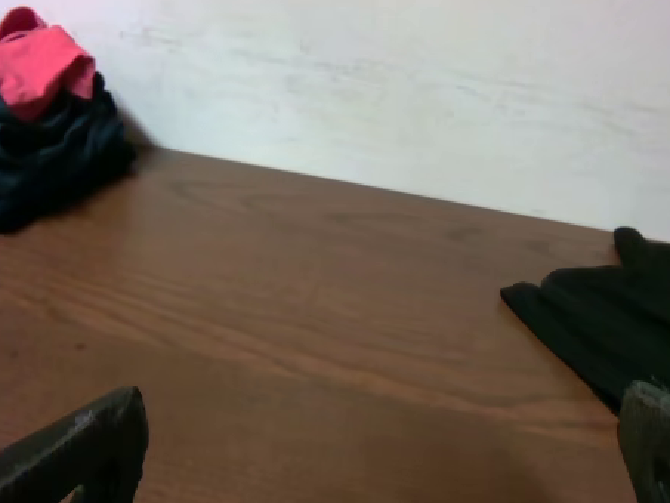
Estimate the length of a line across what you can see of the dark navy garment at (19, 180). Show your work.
Physical span ≈ 10.8 cm
Edges: (7, 106), (26, 223)
Span in the image = √((26 - 7)² + (223 - 106)²) = 119 px
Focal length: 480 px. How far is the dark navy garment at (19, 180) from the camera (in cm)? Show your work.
Distance from the camera = focal length × physical span / span in the image = 480 × 10.8 / 119 = 43.6 cm
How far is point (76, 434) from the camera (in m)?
0.076
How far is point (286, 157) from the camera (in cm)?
63.6
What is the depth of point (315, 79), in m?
0.577
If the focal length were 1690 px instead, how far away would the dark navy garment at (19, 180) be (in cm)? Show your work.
Distance from the camera = focal length × physical span / span in the image = 1690 × 10.8 / 119 = 153.4 cm
